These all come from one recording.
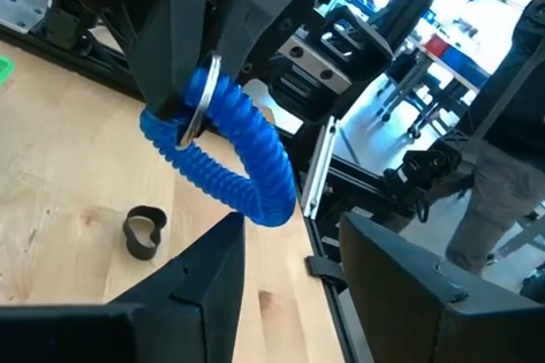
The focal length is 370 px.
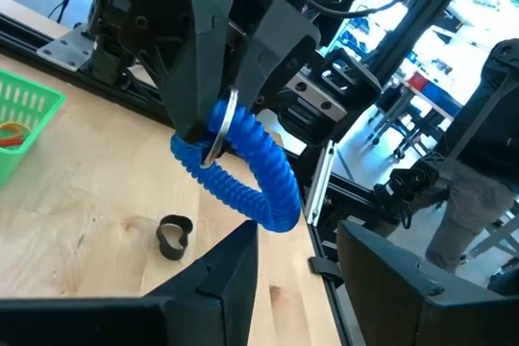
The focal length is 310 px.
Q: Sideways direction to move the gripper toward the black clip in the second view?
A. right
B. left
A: B
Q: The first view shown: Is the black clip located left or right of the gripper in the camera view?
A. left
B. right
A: A
